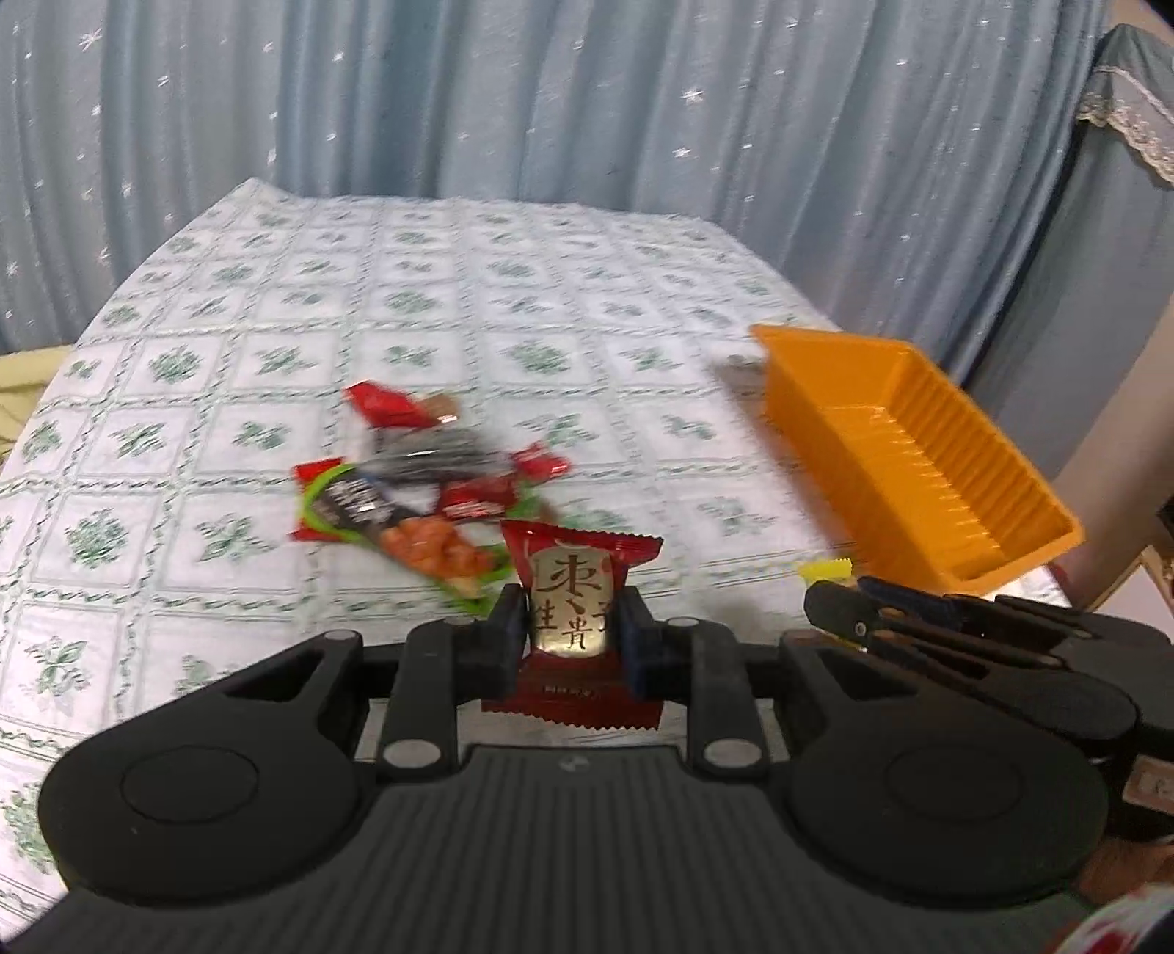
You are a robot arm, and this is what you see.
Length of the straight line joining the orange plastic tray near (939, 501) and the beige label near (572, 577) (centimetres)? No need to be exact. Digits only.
40
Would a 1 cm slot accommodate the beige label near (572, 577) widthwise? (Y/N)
N
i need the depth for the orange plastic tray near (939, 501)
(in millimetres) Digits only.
395
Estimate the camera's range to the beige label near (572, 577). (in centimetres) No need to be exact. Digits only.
14
